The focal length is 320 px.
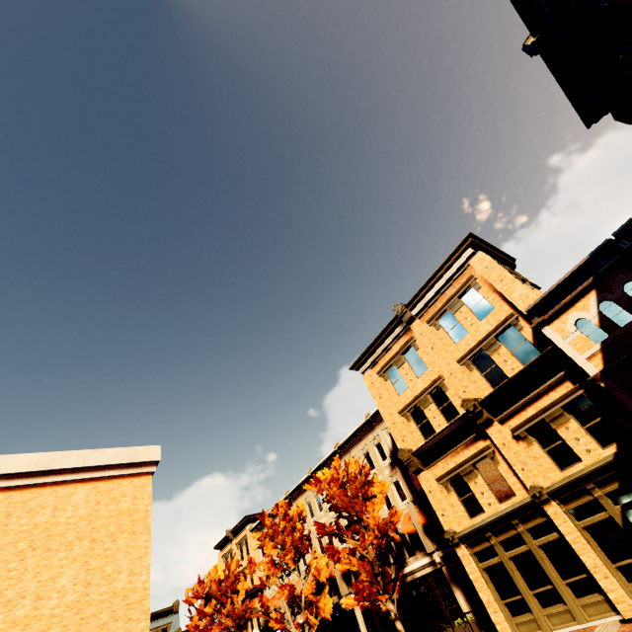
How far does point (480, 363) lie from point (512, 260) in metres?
8.05

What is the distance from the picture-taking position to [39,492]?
10.5m

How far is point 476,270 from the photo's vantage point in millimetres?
16922

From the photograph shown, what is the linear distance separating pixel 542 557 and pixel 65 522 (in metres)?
17.8

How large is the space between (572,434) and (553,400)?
1415mm

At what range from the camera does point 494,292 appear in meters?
16.2

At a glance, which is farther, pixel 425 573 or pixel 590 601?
pixel 425 573

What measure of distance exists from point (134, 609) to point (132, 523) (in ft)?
7.89

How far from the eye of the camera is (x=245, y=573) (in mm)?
31781

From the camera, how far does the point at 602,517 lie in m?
11.6

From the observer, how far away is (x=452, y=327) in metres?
17.9

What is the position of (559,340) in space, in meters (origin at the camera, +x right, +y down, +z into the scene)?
(9.97, 0.99, 12.95)

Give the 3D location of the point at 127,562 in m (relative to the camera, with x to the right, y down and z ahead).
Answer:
(-6.19, 8.10, 10.39)

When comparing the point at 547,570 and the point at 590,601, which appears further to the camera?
the point at 547,570

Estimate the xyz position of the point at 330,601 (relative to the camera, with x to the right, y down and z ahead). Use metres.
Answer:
(0.97, 19.38, 21.42)

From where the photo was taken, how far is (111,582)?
9.88 metres

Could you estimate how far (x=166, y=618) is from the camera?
43.2m

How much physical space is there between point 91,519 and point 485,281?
19.6 metres

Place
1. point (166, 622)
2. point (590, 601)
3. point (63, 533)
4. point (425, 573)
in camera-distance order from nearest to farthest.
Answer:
point (63, 533), point (590, 601), point (425, 573), point (166, 622)

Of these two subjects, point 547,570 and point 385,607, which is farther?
point 385,607

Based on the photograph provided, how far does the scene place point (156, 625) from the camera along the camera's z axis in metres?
42.3

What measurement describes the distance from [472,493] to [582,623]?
203 inches

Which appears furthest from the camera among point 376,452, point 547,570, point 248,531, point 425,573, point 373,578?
point 248,531
